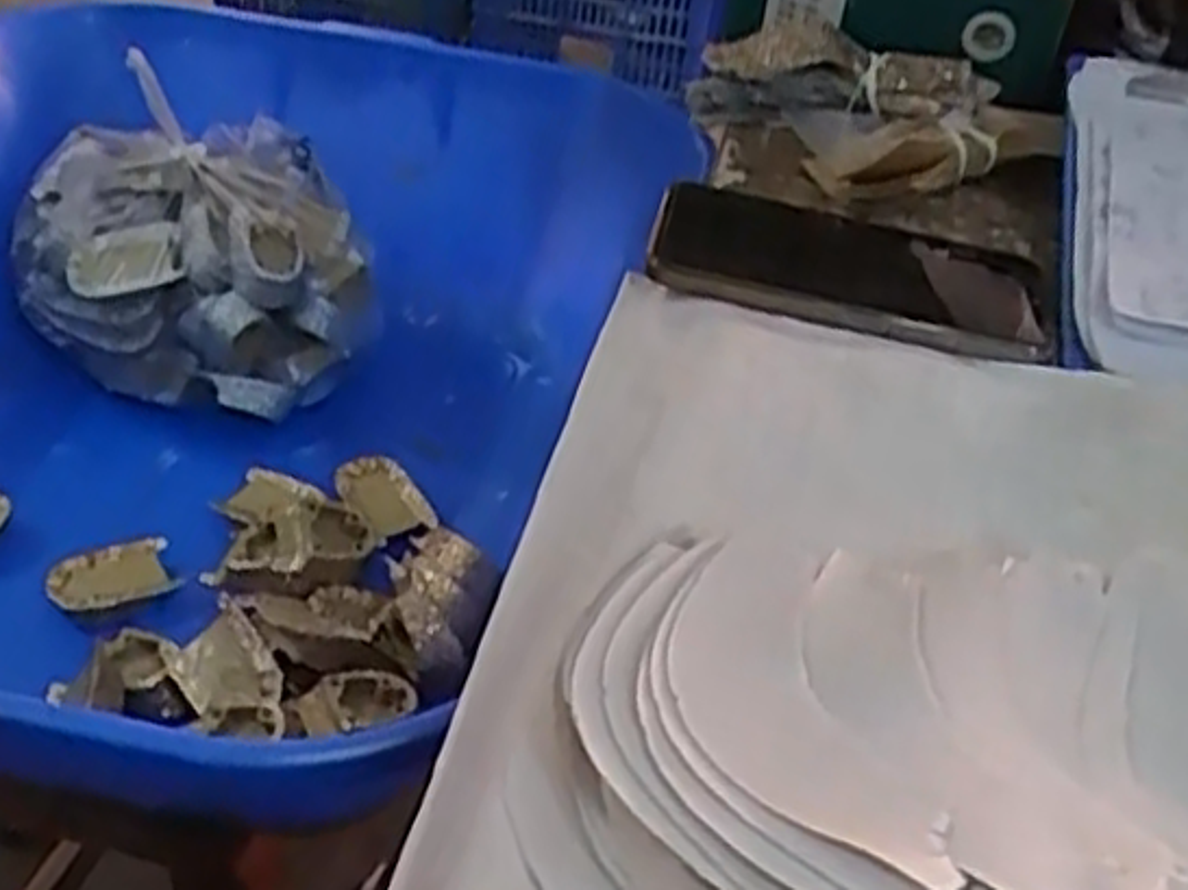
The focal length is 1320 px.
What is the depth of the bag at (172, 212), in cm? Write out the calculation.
Opposite edges: (49, 153), (341, 371)
Physical size ≈ 22.3 cm
Apparent size = √((341 − 49)² + (371 − 153)²) = 364 px
Distance = focal length × physical size ÷ apparent size = 1320 × 22.3 ÷ 364 = 80.9 cm
